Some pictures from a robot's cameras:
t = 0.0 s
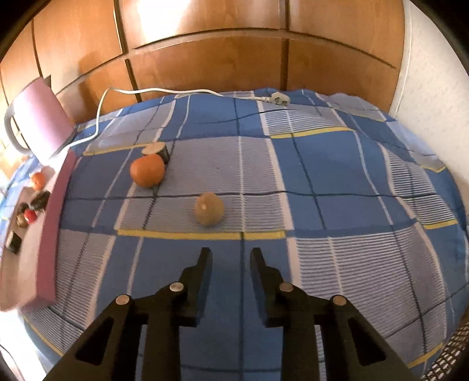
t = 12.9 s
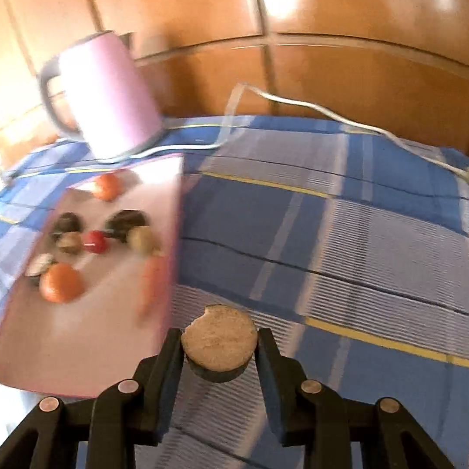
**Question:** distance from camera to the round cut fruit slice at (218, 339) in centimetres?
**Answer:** 10.8 cm

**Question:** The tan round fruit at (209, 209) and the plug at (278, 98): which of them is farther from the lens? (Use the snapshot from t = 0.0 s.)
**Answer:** the plug

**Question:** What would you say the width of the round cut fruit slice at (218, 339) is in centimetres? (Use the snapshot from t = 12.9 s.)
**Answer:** 3.4 cm

